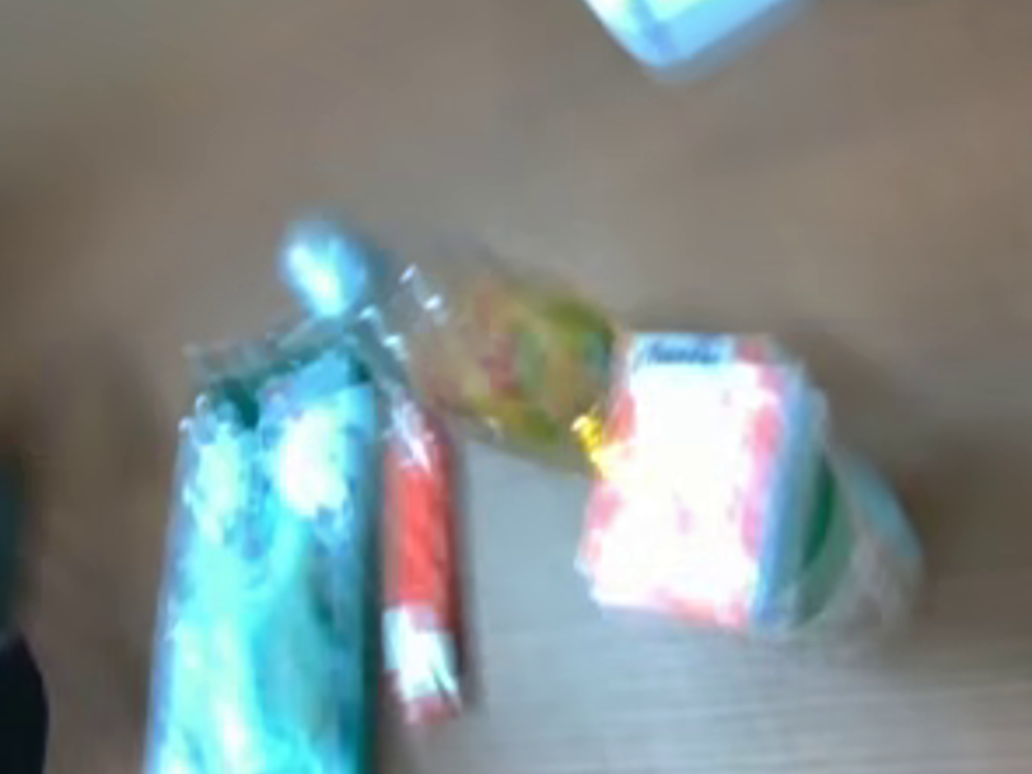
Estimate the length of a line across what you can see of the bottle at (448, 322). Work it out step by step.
True size: about 5.5 cm
Endpoints: (414, 392), (483, 255)
Size in pixels = sqrt((483 - 414)^2 + (392 - 255)^2) = 153 px
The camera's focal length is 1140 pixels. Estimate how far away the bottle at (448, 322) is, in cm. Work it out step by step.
Depth = focal length * true size / size in pixels = 1140 * 5.5 / 153 = 41.0 cm
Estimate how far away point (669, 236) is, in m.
0.50
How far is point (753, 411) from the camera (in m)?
0.32
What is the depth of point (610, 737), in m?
0.43
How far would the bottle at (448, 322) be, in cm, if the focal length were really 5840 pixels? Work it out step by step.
Depth = focal length * true size / size in pixels = 5840 * 5.5 / 153 = 209.9 cm
